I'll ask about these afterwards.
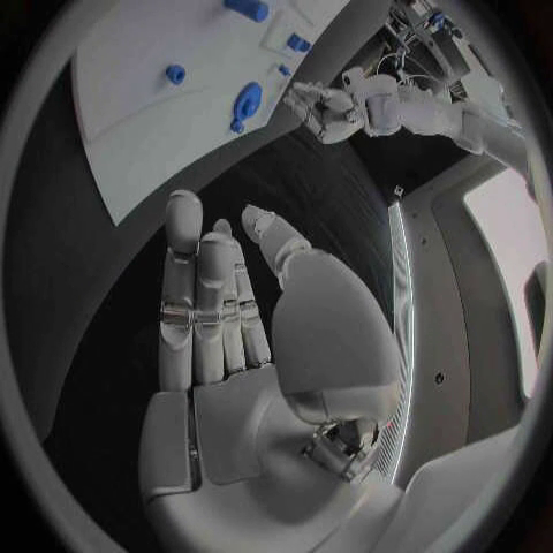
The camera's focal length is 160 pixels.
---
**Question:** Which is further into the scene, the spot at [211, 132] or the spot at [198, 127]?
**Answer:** spot at [211, 132]

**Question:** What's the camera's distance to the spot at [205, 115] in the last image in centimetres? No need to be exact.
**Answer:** 16

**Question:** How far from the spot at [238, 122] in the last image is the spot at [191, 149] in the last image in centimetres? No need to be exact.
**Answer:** 9

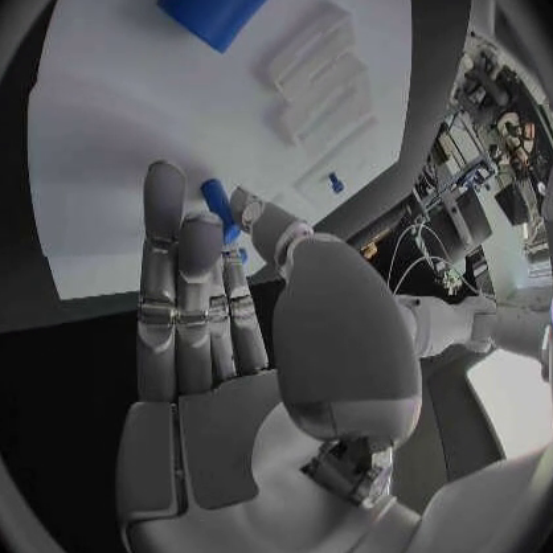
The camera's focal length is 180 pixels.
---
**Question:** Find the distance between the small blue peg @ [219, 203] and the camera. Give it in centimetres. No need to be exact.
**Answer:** 12

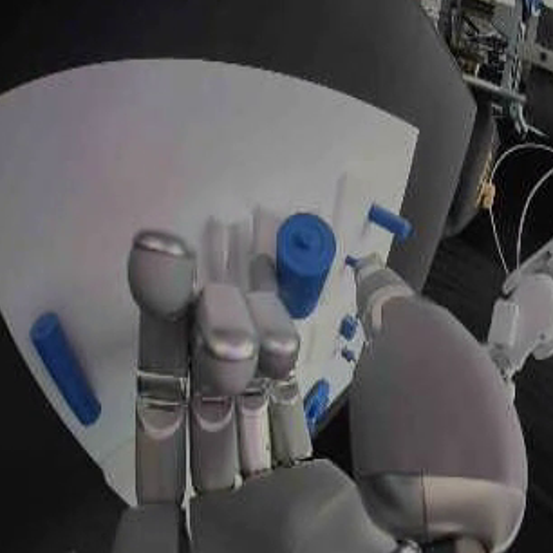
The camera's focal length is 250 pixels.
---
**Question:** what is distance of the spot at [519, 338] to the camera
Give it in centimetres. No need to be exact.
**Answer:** 21

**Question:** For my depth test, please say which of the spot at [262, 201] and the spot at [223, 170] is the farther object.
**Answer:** spot at [262, 201]

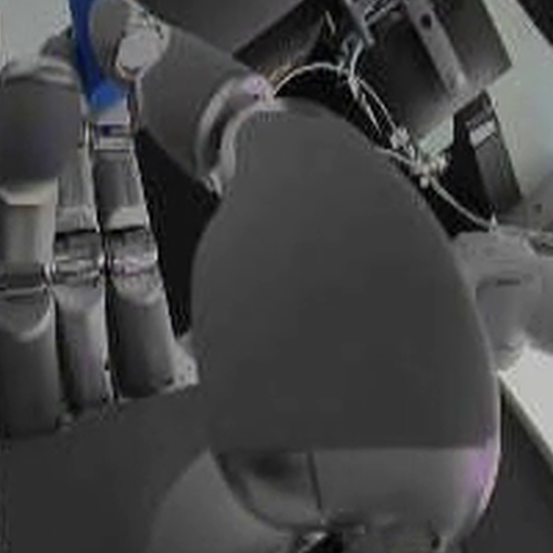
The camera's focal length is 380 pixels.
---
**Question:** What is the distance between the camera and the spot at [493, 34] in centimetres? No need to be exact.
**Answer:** 103

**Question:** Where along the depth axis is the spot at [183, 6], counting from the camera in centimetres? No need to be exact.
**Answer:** 27

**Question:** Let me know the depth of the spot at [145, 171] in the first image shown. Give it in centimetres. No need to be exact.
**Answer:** 13

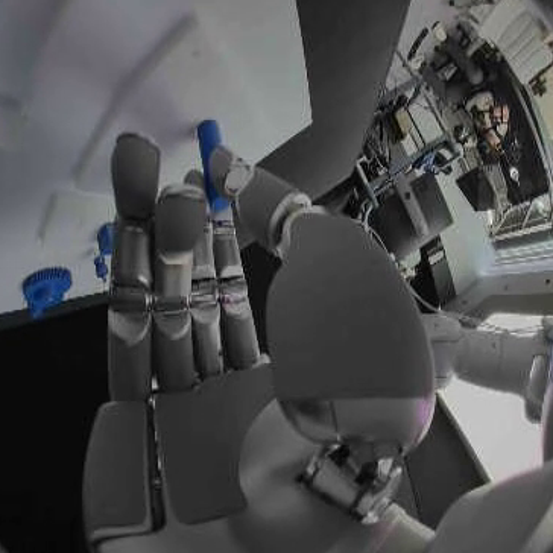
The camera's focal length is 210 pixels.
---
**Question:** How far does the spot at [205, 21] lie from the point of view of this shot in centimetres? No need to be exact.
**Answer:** 6

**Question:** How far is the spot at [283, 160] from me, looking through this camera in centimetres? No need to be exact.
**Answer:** 25

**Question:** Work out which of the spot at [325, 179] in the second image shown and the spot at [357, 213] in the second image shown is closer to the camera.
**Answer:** spot at [325, 179] in the second image shown

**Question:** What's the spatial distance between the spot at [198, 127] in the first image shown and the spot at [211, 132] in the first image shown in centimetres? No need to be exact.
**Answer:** 4

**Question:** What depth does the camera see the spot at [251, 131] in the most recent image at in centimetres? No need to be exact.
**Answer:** 16

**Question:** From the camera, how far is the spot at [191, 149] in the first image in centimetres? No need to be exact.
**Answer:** 19

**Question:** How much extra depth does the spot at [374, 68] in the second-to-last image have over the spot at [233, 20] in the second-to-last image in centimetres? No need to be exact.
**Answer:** 77

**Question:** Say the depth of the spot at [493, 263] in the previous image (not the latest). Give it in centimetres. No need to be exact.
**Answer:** 36

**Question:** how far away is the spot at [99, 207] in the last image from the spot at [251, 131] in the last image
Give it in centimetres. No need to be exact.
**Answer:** 14

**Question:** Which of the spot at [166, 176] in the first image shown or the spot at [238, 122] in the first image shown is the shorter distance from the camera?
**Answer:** spot at [166, 176] in the first image shown

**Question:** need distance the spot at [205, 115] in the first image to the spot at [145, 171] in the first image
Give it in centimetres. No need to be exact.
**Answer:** 10

